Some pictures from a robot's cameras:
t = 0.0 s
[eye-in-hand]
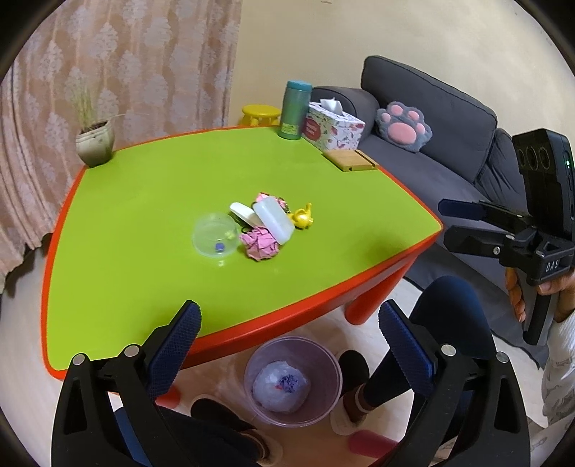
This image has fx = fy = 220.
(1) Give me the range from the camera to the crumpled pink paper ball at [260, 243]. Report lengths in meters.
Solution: 0.237 metres
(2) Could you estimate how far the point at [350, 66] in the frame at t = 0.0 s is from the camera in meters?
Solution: 1.117 metres
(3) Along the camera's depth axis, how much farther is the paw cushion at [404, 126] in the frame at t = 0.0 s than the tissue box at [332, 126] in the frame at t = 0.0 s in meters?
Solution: 0.349 metres
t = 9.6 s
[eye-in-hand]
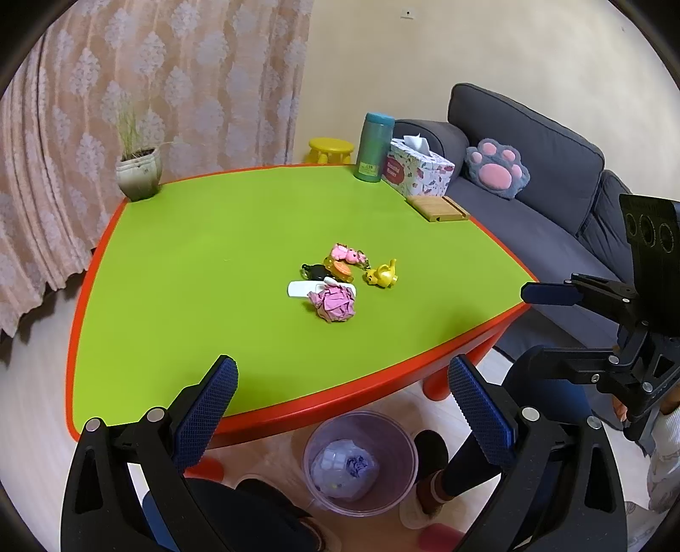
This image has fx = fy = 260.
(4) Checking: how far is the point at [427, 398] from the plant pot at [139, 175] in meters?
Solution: 0.896 metres
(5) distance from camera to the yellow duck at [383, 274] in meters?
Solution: 0.302 metres
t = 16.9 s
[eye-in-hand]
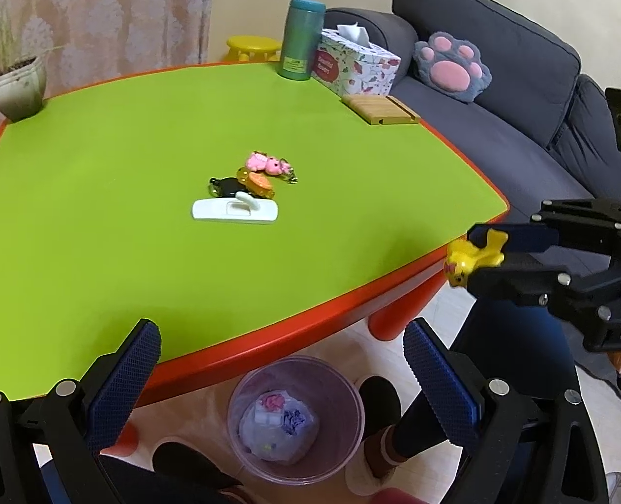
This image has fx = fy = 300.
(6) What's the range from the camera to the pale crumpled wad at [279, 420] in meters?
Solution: 0.537 metres
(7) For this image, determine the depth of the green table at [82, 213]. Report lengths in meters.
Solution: 0.216 metres
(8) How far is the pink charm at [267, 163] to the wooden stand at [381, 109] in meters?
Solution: 0.272 metres
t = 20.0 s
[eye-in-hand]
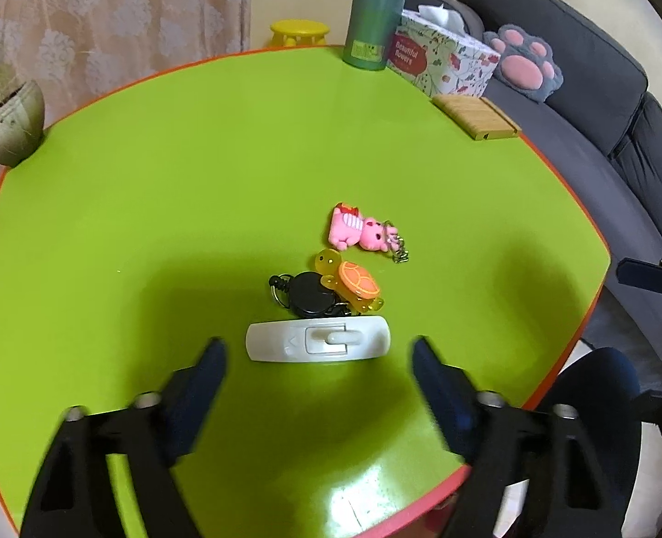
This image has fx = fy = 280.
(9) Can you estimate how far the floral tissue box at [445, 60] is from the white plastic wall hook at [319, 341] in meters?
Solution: 0.350 metres
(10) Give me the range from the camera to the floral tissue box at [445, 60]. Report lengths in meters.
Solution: 0.257 metres
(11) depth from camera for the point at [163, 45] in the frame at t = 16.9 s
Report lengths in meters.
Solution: 0.955 metres
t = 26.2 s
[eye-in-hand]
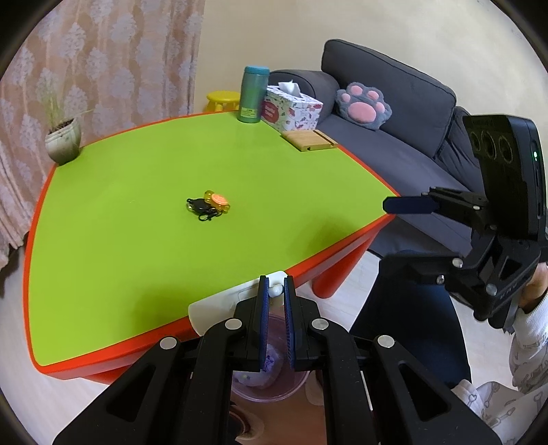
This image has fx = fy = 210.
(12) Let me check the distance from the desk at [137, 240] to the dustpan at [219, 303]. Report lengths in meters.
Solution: 0.190 metres
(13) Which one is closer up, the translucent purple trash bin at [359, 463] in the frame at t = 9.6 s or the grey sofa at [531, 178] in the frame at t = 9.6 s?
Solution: the translucent purple trash bin
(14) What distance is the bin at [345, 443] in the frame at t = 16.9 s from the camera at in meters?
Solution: 0.416 metres
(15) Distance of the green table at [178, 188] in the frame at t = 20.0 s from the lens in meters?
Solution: 0.178 metres
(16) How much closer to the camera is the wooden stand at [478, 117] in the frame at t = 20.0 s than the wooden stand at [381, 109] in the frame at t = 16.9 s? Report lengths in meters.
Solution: 0.171 metres
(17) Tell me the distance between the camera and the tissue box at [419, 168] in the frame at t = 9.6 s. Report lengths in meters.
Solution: 0.467 metres
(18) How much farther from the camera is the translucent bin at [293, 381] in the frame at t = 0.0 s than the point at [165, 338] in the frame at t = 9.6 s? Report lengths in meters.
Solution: 0.319 metres
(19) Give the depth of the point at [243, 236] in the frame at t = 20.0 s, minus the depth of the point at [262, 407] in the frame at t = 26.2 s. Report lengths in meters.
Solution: -0.285 metres
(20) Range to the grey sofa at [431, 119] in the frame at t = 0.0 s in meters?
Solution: 0.785 metres
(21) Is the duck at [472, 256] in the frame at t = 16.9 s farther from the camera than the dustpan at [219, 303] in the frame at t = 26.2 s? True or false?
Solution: true
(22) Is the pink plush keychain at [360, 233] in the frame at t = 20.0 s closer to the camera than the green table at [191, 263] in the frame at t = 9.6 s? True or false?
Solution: true
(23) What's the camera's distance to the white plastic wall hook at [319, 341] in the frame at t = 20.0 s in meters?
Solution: 0.138 metres
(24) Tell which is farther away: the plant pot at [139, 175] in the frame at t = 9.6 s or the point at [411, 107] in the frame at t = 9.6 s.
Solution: the point at [411, 107] in the frame at t = 9.6 s
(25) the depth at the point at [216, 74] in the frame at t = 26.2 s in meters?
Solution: 1.240 metres
